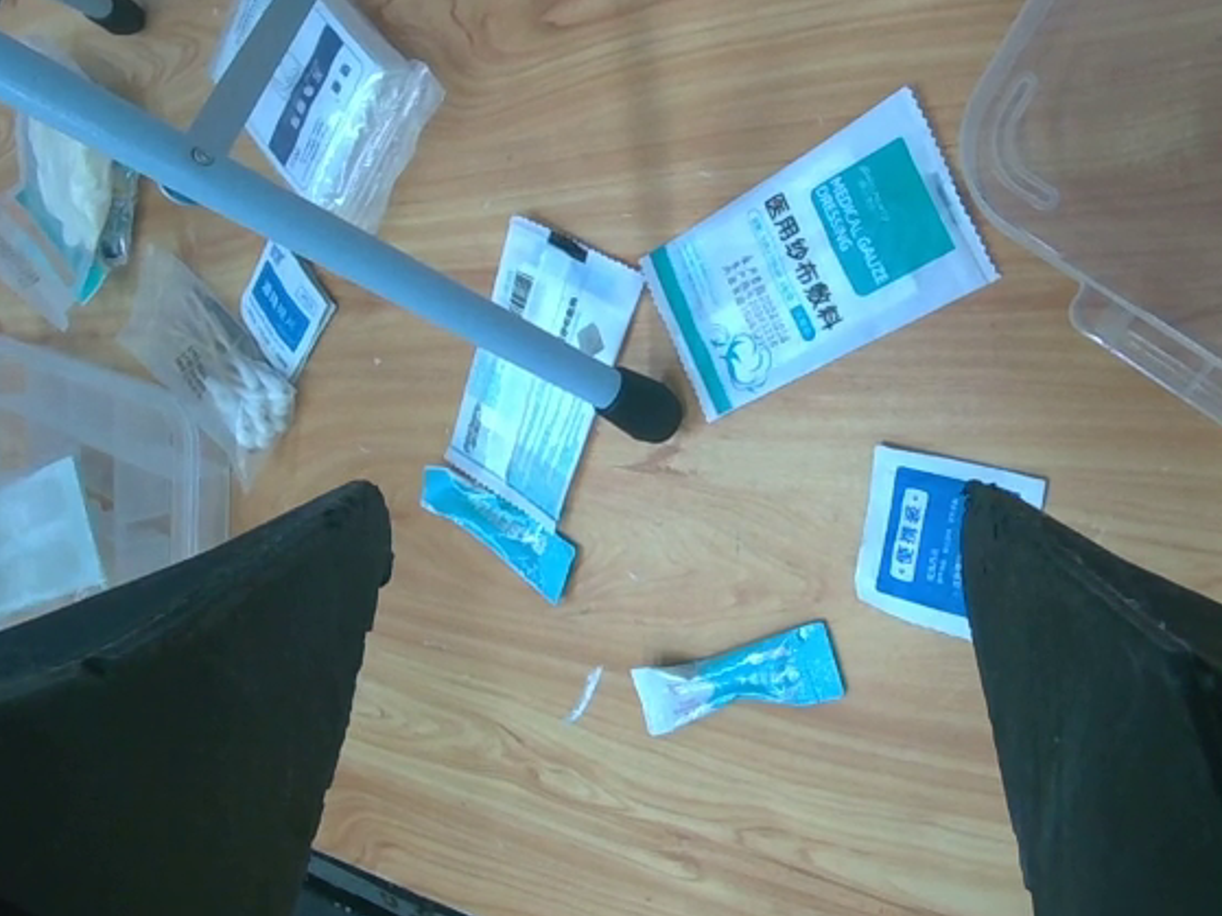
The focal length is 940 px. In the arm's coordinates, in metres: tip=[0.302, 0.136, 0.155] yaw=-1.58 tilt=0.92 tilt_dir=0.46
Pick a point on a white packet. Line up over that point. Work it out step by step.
White packet: pixel (842, 250)
Where the gripper would land: (935, 417)
Error right in the picture: about -0.028 m
Error up in the picture: about 0.048 m
Picture right, in the arm's axes = (cos(yaw), sin(yaw)) = (cos(-1.58), sin(-1.58)) = (-0.009, -1.000)
Picture up, in the arm's axes = (-sin(yaw), cos(yaw)) = (1.000, -0.009)
Move = error right * picture right + error up * picture up = -0.028 * (-0.009, -1.000) + 0.048 * (1.000, -0.009) = (0.048, 0.028) m
Target = tip + move = (0.302, 0.136) + (0.048, 0.028) = (0.350, 0.164) m
Distance to move = sqrt(0.048^2 + 0.028^2) = 0.056 m
Lined up to begin with (within 0.02 m)? 0.056 >= 0.02, so no
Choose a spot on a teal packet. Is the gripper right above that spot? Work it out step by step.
Teal packet: pixel (783, 670)
Where the gripper would land: (935, 417)
Error right in the picture: about -0.047 m
Error up in the picture: about -0.083 m
Picture right, in the arm's axes = (cos(yaw), sin(yaw)) = (cos(-1.58), sin(-1.58)) = (-0.009, -1.000)
Picture up, in the arm's axes = (-sin(yaw), cos(yaw)) = (1.000, -0.009)
Move = error right * picture right + error up * picture up = -0.047 * (-0.009, -1.000) + (-0.083) * (1.000, -0.009) = (-0.083, 0.048) m
Target = tip + move = (0.302, 0.136) + (-0.083, 0.048) = (0.219, 0.184) m
Distance to move = sqrt((-0.083)^2 + 0.048^2) = 0.096 m
Lined up (within 0.02 m)? 0.096 >= 0.02, so no
